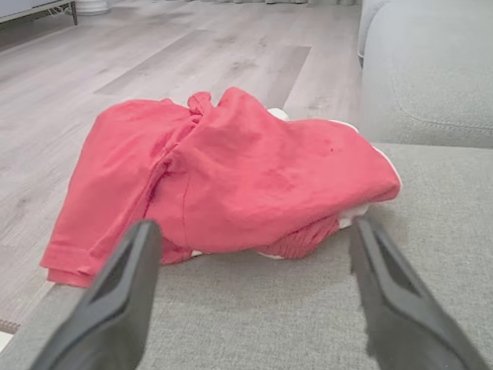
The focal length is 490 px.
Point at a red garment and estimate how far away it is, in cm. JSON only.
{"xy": [245, 181], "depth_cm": 31.5}
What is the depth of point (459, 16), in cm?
118.6
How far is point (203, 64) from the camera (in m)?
2.162
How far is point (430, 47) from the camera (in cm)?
91.4
